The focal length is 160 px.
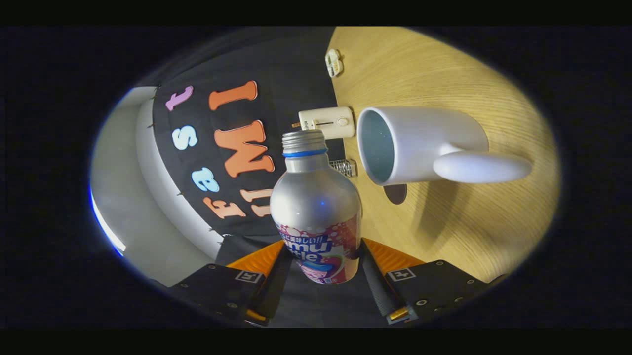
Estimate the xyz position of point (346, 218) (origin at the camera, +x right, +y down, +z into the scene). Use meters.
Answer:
(0.017, 0.025, 0.100)

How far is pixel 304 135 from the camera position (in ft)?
0.311

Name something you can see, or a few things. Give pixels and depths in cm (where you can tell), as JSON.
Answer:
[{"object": "wooden table", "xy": [468, 221]}, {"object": "white mug", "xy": [419, 142]}, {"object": "silver bottle", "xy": [316, 196], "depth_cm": 9.5}]

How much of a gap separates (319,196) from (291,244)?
4.9 cm

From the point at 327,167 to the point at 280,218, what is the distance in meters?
0.049

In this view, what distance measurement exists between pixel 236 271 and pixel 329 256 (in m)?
0.066

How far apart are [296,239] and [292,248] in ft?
0.056

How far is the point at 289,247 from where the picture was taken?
11.3 cm

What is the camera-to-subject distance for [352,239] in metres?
0.111

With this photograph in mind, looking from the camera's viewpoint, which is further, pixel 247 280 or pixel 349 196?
pixel 349 196

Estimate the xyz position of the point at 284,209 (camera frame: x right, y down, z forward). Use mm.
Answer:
(-21, 18, 97)

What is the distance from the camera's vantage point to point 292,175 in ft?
0.335

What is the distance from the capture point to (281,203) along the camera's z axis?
9.9 centimetres

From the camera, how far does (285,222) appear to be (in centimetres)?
9.8

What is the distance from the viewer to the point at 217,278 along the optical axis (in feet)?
0.205

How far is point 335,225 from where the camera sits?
0.097 metres

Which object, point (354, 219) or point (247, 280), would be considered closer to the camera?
point (247, 280)
